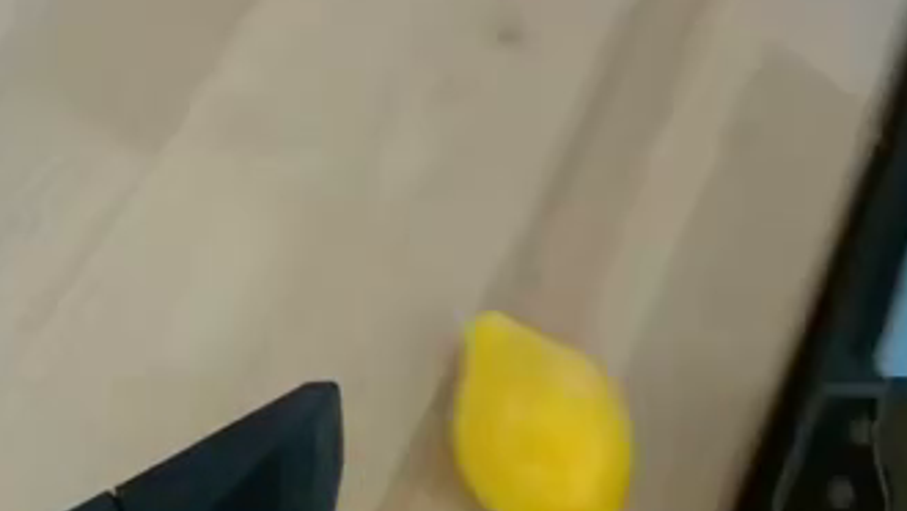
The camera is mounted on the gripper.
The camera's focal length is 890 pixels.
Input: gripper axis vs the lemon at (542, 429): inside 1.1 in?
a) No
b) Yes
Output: a
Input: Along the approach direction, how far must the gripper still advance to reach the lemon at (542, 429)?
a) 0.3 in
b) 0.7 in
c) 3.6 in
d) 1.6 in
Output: c
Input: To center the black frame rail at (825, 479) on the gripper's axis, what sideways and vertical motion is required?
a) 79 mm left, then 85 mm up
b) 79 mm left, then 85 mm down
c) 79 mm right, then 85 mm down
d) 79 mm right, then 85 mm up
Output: c
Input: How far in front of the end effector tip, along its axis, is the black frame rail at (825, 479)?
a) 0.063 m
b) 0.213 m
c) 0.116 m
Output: c
